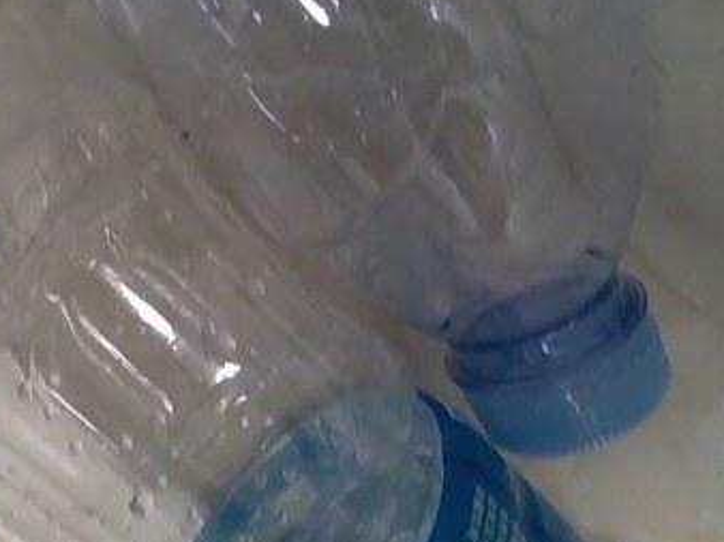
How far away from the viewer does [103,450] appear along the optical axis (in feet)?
0.499

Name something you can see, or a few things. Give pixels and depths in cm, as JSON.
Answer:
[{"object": "blue-capped bottle", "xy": [562, 371], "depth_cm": 12.7}]

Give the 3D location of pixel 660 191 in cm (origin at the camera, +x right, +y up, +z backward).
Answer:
(5.7, 1.5, -17.1)

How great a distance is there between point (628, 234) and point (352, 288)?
0.055 metres

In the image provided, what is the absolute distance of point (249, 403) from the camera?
0.159 metres

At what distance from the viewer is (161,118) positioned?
0.146m

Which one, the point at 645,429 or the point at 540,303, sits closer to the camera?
the point at 540,303

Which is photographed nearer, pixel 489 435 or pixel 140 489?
pixel 489 435

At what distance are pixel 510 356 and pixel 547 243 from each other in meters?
0.018

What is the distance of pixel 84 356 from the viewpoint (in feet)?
0.487

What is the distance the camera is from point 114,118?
0.144 metres

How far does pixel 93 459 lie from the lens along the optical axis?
152 mm

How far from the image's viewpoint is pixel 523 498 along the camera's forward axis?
4.95 inches

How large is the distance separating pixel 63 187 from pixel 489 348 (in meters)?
0.077

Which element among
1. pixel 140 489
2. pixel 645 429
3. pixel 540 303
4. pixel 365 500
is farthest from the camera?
pixel 645 429

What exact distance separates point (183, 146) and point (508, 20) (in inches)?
2.53

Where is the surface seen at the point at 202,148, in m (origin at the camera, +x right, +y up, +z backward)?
(-0.029, 0.022, -0.148)

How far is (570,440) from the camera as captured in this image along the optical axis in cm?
13.0
